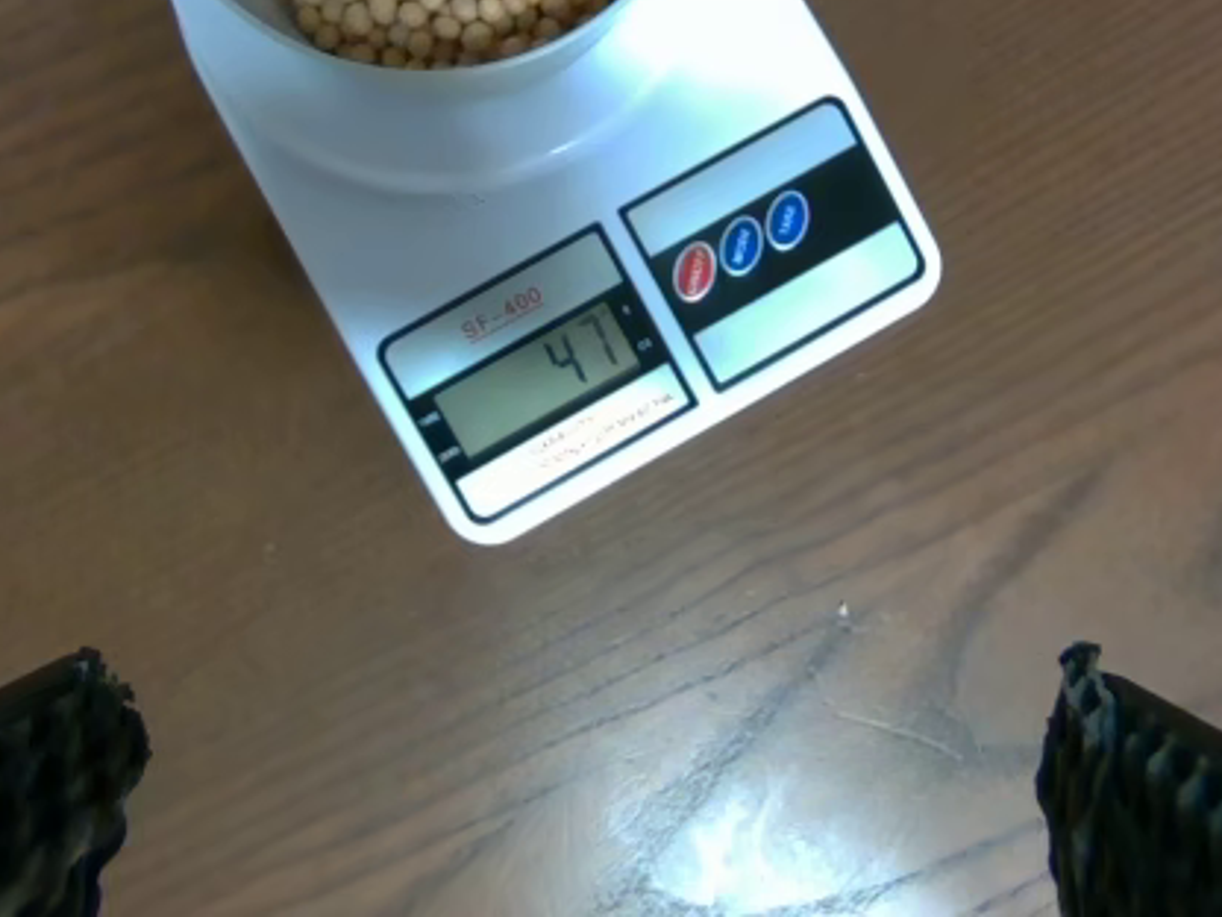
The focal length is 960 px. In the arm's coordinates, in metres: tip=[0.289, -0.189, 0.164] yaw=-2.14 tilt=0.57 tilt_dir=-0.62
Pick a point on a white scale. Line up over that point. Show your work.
White scale: at (791, 74)
Going straight down, the gripper lands at: (574, 579)
Offset right in the picture ≈ 0.057 m
Offset up in the picture ≈ 0.135 m
Picture right, in the arm's axes = (cos(yaw), sin(yaw)) = (cos(-2.14), sin(-2.14)) = (-0.539, -0.842)
Picture up, in the arm's axes = (-sin(yaw), cos(yaw)) = (0.842, -0.539)
Move = offset right × picture right + offset up × picture up = 0.057 × (-0.539, -0.842) + 0.135 × (0.842, -0.539) = (0.083, -0.121) m
Goal = tip + move = (0.289, -0.189) + (0.083, -0.121) = (0.372, -0.310) m
Distance to move = √(0.083² + (-0.121)²) = 0.147 m
Lined up to begin with (within 0.02 m)? 0.147 ≥ 0.02, so no
